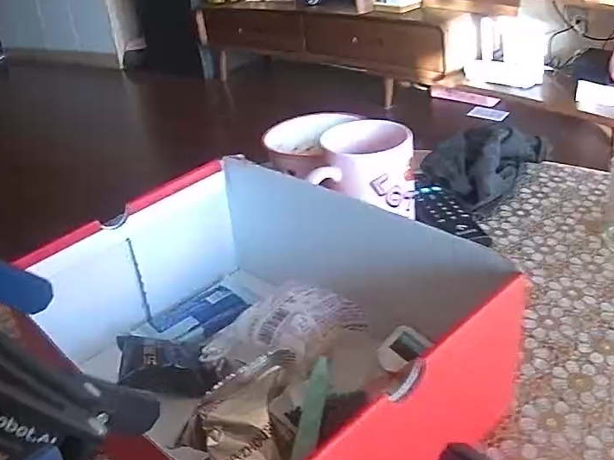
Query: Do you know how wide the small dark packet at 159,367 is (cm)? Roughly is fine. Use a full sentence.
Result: The small dark packet at 159,367 is approximately 4 cm in width.
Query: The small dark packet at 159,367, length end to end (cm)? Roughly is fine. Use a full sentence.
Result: Measured end to end, the small dark packet at 159,367 is approximately 7 cm.
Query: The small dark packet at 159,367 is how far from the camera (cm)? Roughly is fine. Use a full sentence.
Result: From the look of it, the small dark packet at 159,367 is 44 cm from the camera.
